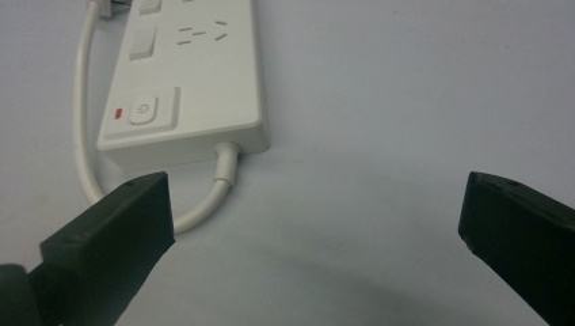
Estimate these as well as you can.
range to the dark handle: Can't see any dark handle.
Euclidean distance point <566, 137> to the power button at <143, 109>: 22.4 centimetres.
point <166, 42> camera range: 18.4 centimetres.
